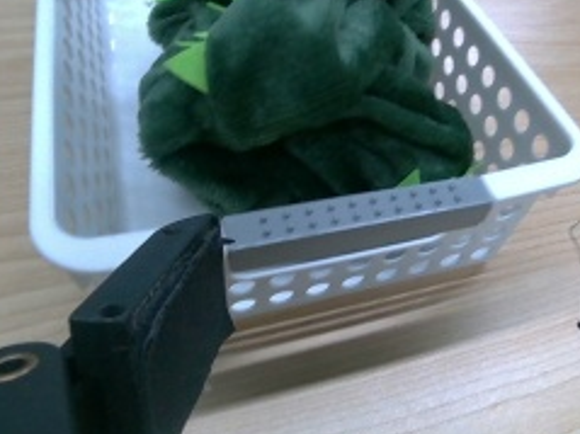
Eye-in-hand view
A straight line from the cloth at pixel (309, 71) to the basket at pixel (348, 231) would be 5.2 centimetres long.
Point (377, 44) appears at a camera distance of 17.8 centimetres.
The photo places the basket at pixel (348, 231) at a depth of 14.7 centimetres.
The distance between the camera and the cloth at pixel (309, 71) comes out to 16.2 centimetres.
The camera sees point (253, 35) at a depth of 16.0 centimetres.
The 3D distance between point (372, 263) and point (302, 151) comes to 4.8 centimetres.
